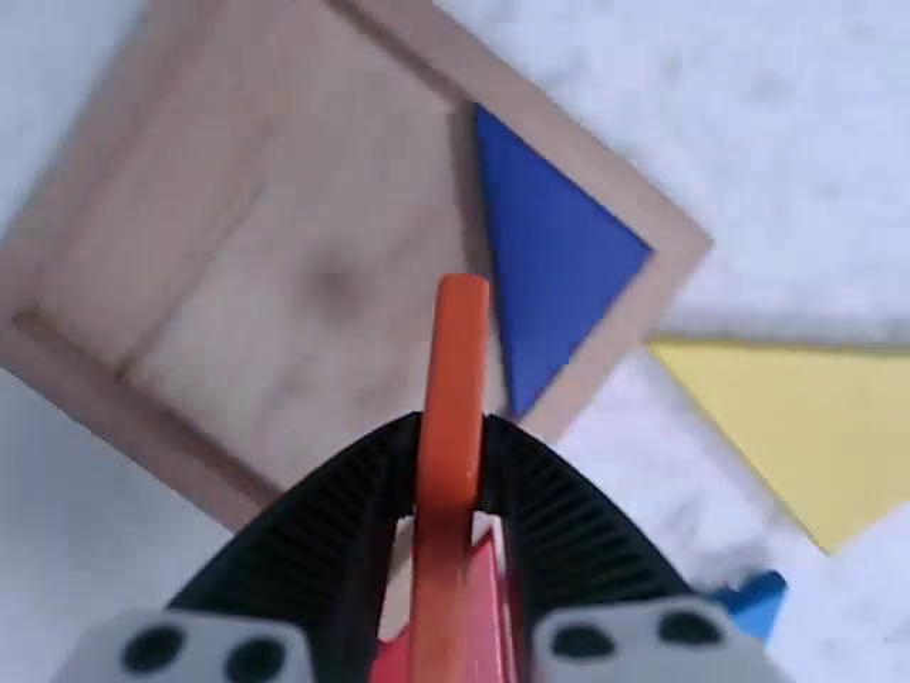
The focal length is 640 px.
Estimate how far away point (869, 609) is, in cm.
17.3
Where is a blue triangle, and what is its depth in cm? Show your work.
Location: (549, 263)
Edge pixels: (492, 262), (644, 242)
Size in the image = √((644 − 492)² + (262 − 242)²) = 153 px
Actual size ≈ 3.5 cm
Distance = focal length × actual size ÷ size in the image = 640 × 3.5 ÷ 153 = 14.6 cm
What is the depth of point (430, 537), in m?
0.107
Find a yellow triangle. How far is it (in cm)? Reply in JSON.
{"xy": [795, 429], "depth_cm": 15.5}
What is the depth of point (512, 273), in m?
0.146
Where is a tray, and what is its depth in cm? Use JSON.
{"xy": [256, 242], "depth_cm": 14.9}
